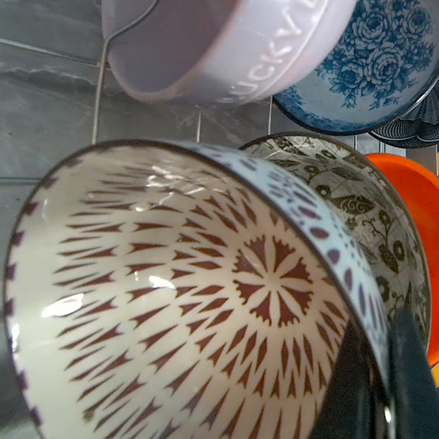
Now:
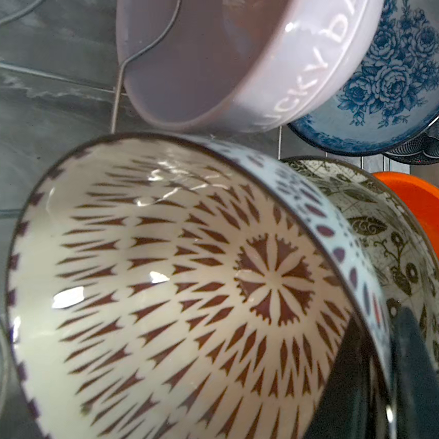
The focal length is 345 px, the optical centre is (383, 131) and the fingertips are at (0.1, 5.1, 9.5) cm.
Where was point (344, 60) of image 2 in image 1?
[319, 29]
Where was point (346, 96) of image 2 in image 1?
[338, 79]
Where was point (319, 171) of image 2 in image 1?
[304, 148]
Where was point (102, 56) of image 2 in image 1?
[77, 33]
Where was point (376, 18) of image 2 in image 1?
out of view
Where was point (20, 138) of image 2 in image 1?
out of view
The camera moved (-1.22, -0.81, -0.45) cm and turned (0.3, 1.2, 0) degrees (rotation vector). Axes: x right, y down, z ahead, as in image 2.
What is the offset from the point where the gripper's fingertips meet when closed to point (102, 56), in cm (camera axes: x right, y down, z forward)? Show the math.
Match in image 1: (77, 33)
Lens distortion: small
Corrected for the turn = (77, 33) rotated by (-0.3, -1.2, 0) degrees = (64, 33)
Shift in x = 64 - 102 = -38 px
Pixels from centre = 64 - 383 = -319 px
Depth = (focal length × move right - pixels from centre × move ahead) / shift = (345 × (-1.22) - (-319) × (-0.45)) / (-38) = (-420.9 - 143.55) / (-38) = -564.45 / (-38) = 14.9 cm
Right of the camera ≈ -12.1 cm
Down from the camera ≈ -3.0 cm
Offset = (right, down, depth) - fingertips = (-12.1, -3.0, 14.9) - (0.1, 5.1, 9.5) = (-12.2, -8.1, 5.4) cm
Between the fingers? no
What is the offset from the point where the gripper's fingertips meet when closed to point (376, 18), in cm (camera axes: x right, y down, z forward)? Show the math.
Match in image 1: out of view, so can't triangulate
Depth by eye ≈ 11.3 cm
Right of the camera ≈ -0.2 cm
Down from the camera ≈ -3.5 cm
Offset = (right, down, depth) - fingertips = (-0.2, -3.5, 11.3) - (0.1, 5.1, 9.5) = (-0.3, -8.6, 1.8) cm
Between the fingers? no
